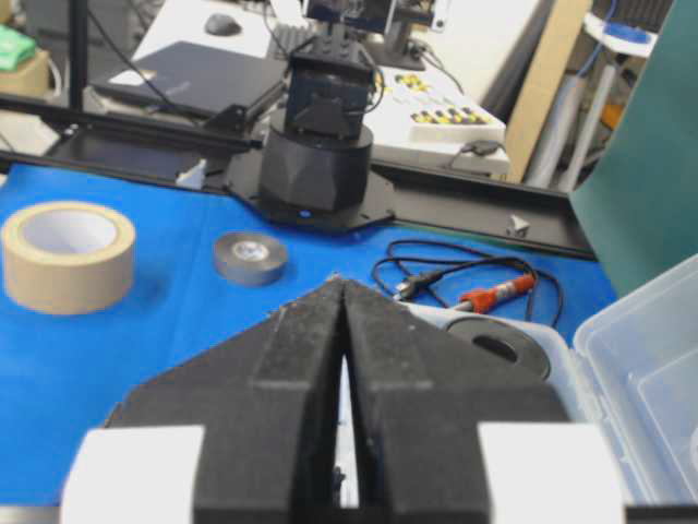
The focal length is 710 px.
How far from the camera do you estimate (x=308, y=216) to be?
2.473ft

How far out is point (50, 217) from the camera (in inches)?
24.16

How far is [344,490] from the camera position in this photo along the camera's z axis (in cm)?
42.3

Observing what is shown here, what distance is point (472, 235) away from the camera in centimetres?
79.1

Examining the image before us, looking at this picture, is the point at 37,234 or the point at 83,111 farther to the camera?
the point at 83,111

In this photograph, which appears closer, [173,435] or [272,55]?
[173,435]

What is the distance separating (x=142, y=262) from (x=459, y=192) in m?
0.415

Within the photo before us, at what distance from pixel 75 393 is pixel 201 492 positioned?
0.472 meters

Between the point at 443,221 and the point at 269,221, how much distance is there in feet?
0.671

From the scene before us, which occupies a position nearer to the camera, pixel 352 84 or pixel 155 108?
pixel 352 84

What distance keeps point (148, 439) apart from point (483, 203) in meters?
0.818

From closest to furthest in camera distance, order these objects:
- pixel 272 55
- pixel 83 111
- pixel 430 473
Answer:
pixel 430 473
pixel 83 111
pixel 272 55

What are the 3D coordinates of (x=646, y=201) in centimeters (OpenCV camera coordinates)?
(28.3, -6.6, 66.5)

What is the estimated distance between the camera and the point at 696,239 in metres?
0.581

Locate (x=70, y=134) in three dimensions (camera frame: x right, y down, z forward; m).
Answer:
(-0.349, -0.175, 0.903)

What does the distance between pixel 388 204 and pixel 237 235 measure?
0.198 meters

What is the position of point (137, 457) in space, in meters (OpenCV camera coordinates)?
(-0.024, 0.021, 0.081)

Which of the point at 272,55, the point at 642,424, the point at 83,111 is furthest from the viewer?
the point at 272,55

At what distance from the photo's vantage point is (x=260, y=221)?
756 millimetres

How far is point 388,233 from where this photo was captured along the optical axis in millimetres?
770

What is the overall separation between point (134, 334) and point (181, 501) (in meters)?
0.515

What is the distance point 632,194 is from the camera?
696mm

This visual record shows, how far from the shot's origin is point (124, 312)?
593mm
